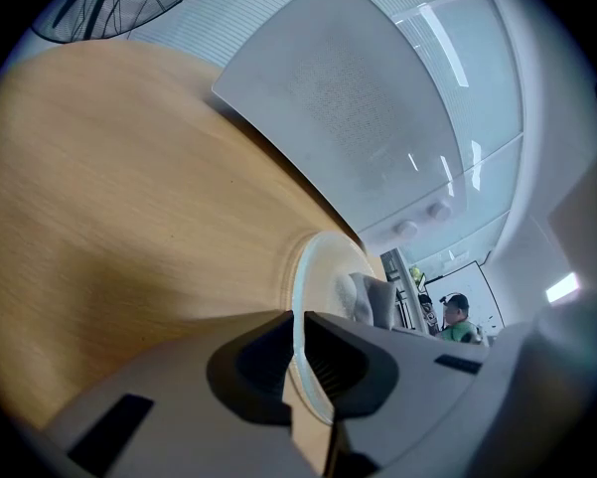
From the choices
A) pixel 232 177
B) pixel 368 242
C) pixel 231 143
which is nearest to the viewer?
pixel 232 177

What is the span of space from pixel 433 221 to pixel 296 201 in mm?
279

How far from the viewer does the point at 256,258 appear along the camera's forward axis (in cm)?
11.7

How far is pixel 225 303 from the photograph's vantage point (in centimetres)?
8.3

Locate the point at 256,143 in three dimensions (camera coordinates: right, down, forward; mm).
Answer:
(-63, -146, 203)

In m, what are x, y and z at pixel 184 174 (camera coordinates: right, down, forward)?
(-0.090, -0.051, 0.096)

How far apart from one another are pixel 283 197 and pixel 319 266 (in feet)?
0.323

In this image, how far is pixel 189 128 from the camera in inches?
4.56

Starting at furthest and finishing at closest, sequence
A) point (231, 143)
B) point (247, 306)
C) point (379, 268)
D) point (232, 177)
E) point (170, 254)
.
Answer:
point (379, 268)
point (231, 143)
point (232, 177)
point (247, 306)
point (170, 254)

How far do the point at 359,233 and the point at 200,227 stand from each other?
0.282 m

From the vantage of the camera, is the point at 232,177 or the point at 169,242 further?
the point at 232,177

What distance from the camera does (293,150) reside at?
0.201 meters

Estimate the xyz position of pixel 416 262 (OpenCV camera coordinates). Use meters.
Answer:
(1.483, 0.296, 1.596)

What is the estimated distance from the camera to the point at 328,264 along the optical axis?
17.0 cm

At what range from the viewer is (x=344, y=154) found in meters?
0.197

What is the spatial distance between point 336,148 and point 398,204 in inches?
5.91

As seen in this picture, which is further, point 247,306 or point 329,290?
point 329,290

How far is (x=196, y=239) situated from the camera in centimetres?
8.6

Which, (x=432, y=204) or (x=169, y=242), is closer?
(x=169, y=242)

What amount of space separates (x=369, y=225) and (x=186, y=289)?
11.66 inches

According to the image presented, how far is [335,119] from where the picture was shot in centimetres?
16.5

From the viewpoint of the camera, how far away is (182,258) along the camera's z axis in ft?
0.244

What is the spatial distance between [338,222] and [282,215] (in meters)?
0.164
